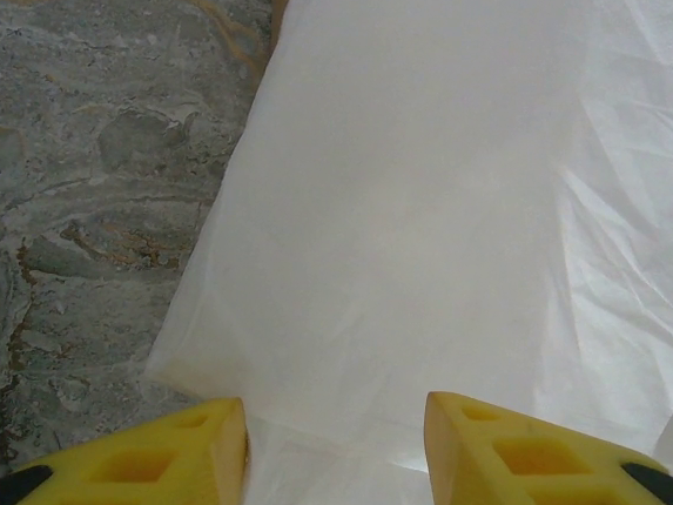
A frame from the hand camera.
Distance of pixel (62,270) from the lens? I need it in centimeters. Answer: 16 cm
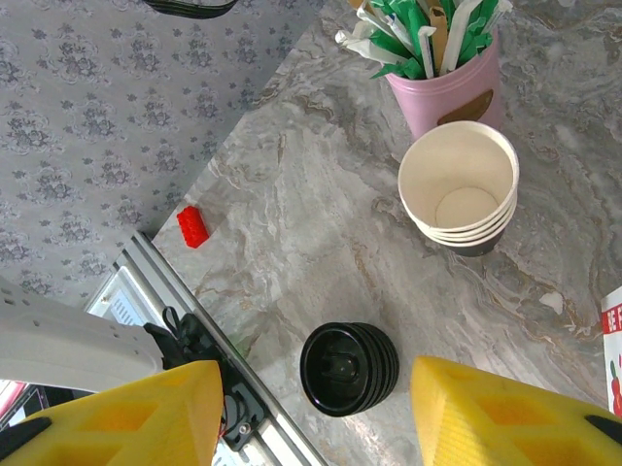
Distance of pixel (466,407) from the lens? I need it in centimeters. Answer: 7 cm
